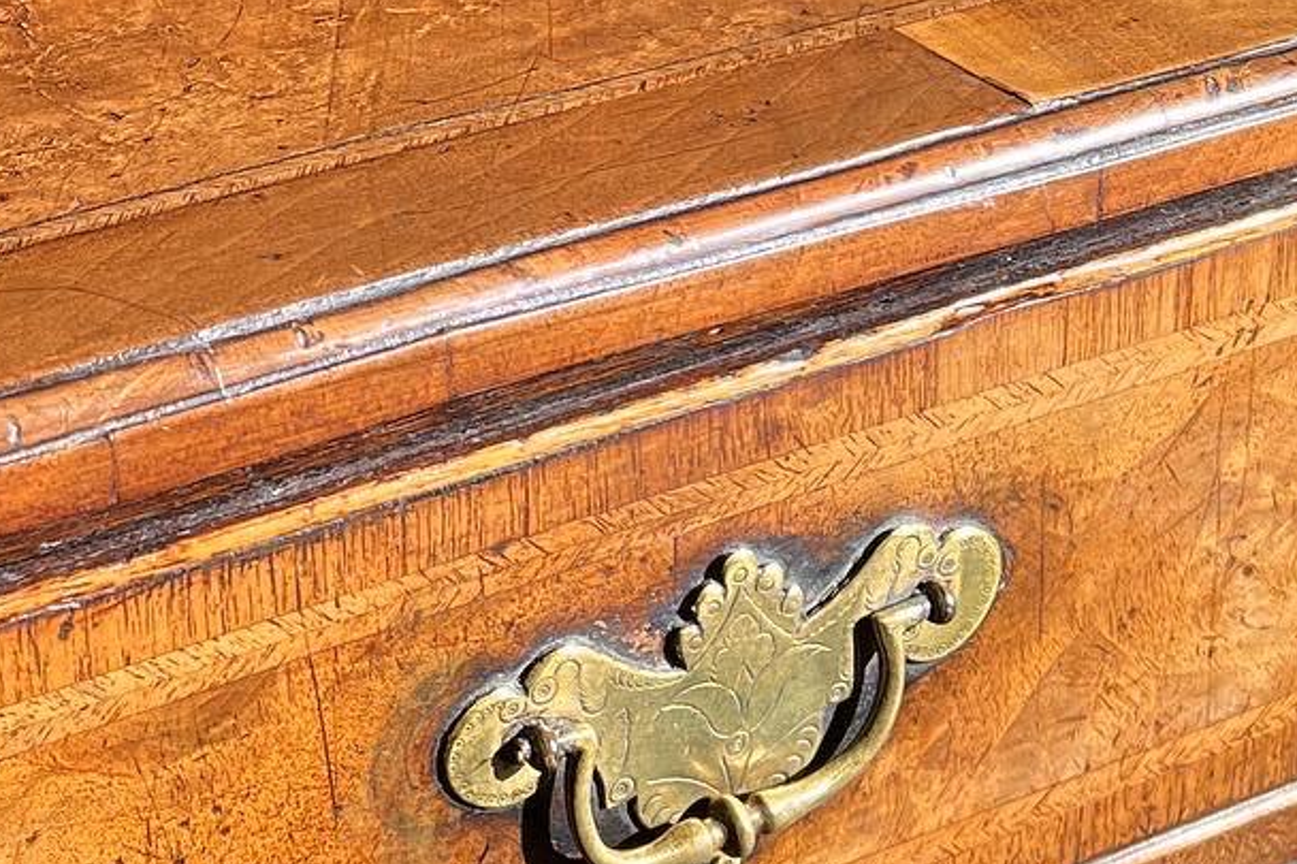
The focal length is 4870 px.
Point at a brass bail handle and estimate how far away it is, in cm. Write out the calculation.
Location: (726, 707)
Endpoints: (472, 809), (1005, 568)
Apparent span = √((1005 − 472)² + (809 − 568)²) = 585 px
True span ≈ 7.5 cm
Depth = focal length × true span ÷ apparent span = 4870 × 7.5 ÷ 585 = 62.4 cm
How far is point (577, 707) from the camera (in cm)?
60.7
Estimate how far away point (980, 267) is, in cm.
62.3
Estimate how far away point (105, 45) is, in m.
0.639
